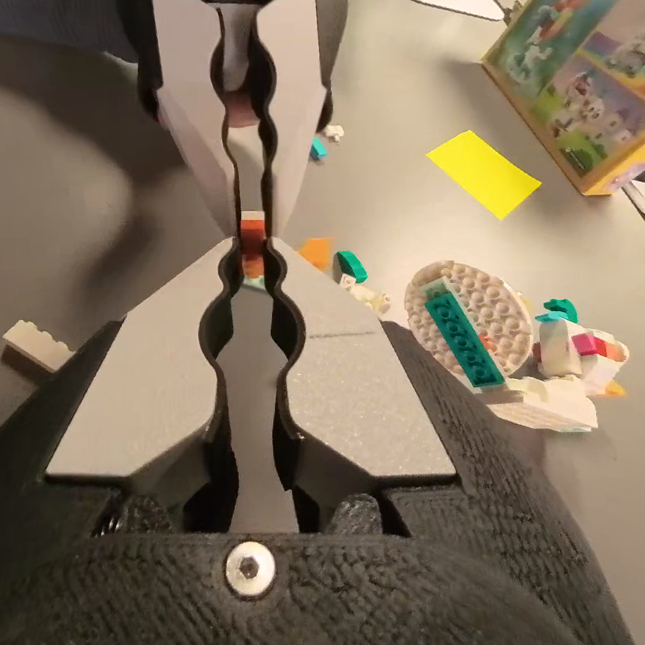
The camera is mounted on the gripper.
Depth-wise, which is further back, pixel [340, 315] or pixel [385, 468]? -> pixel [340, 315]
Between pixel [313, 9] and pixel [601, 115], which is further from where the shot was taken? -> pixel [601, 115]
Find the depth of pixel [619, 631]. Answer in inches. -> 2.3 inches
